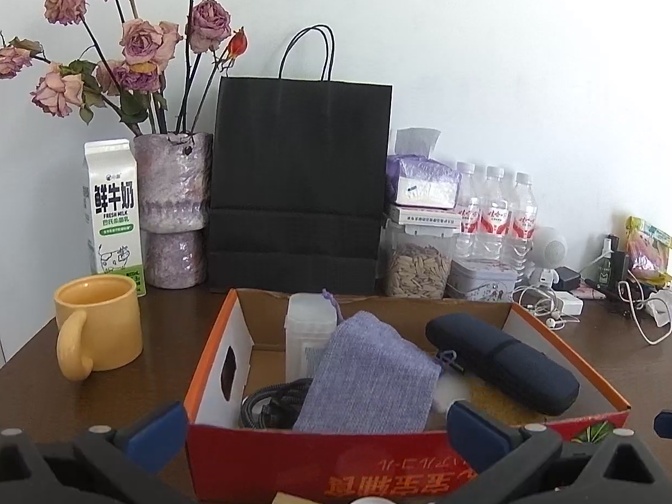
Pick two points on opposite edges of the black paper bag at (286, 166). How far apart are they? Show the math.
Actual size ~ 24.9 cm
Edges: (213, 161), (384, 173)
Size in the image = sqrt((384 - 213)**2 + (173 - 161)**2) = 171 px
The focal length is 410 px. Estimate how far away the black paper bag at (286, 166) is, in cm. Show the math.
Distance = focal length * actual size / size in the image = 410 * 24.9 / 171 = 59.7 cm
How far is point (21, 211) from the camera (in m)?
0.645
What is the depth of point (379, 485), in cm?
24.5
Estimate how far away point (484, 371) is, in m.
0.299
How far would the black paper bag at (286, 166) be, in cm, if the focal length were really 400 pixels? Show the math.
Distance = focal length * actual size / size in the image = 400 * 24.9 / 171 = 58.2 cm
